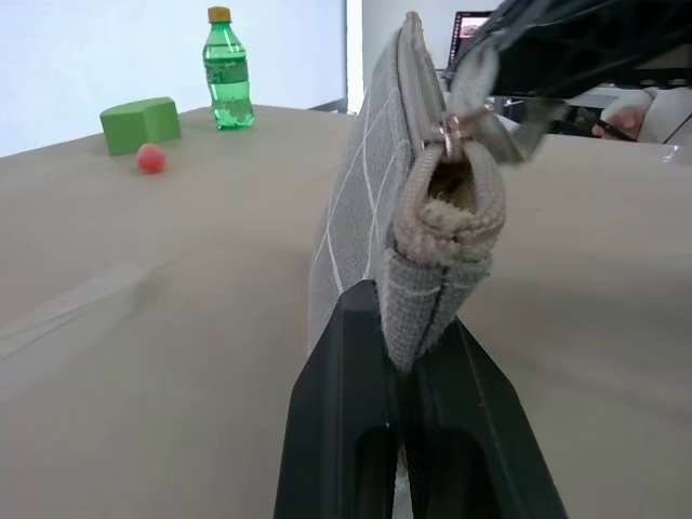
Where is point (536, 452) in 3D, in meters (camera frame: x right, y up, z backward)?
(0.025, -0.026, -0.057)

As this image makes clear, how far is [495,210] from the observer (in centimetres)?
6.1

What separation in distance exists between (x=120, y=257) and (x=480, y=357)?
30.0 cm

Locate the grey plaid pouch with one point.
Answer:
(368,207)

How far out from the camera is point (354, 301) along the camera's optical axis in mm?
76

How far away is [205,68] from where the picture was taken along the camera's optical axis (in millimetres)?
616

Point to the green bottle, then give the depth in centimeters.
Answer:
(228, 70), 61.2 centimeters

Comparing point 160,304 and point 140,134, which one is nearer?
point 160,304

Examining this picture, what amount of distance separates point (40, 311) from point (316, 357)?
0.826 feet

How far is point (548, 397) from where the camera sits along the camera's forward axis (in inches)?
7.17

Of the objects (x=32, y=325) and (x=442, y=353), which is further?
(x=32, y=325)

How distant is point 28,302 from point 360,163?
237 millimetres

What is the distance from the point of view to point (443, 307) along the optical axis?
6.2 cm

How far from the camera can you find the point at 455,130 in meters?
0.073

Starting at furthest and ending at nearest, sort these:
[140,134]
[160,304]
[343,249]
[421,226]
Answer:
[140,134]
[160,304]
[343,249]
[421,226]

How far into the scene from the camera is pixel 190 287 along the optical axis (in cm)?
26.7

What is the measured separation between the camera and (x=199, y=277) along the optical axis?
0.277m

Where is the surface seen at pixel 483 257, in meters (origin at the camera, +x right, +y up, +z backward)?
(0.019, 0.001, -0.060)
